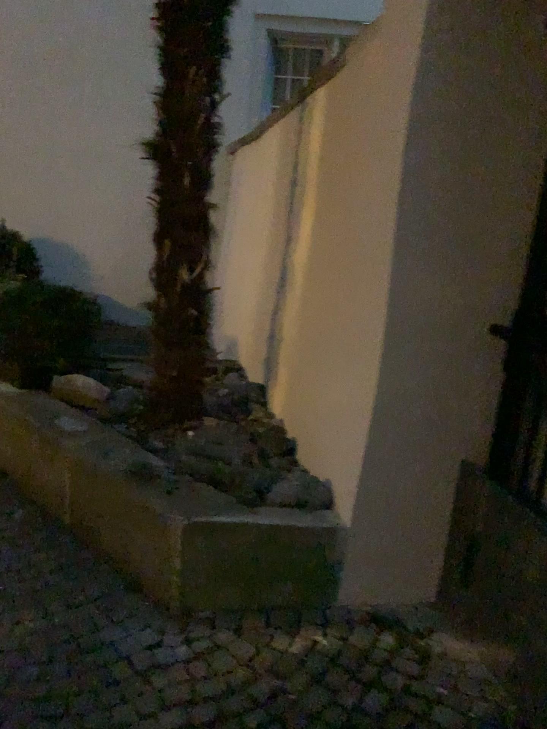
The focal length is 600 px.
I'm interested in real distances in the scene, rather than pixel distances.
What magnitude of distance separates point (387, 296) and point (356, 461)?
24.8 inches

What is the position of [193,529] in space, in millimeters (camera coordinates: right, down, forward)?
(-274, 603, 2104)

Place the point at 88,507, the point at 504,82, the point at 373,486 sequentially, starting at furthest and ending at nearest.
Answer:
1. the point at 88,507
2. the point at 373,486
3. the point at 504,82

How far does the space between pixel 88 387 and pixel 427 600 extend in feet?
6.78

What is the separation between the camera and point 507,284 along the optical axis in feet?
6.49

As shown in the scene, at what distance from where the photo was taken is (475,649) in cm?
197

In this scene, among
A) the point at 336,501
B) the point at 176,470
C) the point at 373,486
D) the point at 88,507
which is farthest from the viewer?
the point at 88,507

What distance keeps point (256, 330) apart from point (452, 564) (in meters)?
2.64

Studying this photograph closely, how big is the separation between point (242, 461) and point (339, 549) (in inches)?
25.5

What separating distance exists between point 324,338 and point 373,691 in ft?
4.65

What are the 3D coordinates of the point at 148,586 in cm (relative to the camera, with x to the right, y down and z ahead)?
(-47, 87, 230)

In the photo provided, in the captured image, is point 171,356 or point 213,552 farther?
point 171,356

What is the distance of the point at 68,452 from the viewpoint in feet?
9.05

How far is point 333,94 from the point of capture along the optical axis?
289cm

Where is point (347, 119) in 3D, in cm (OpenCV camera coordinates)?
(32, -102, 260)

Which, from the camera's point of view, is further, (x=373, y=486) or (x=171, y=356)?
(x=171, y=356)

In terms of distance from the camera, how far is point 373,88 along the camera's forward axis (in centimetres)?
220

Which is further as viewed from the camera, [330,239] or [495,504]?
[330,239]

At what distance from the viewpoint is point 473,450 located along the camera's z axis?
6.91ft

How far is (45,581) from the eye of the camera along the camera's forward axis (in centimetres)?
233

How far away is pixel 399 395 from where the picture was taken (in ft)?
6.66

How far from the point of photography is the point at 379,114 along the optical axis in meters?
2.12

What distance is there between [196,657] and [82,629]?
43 cm
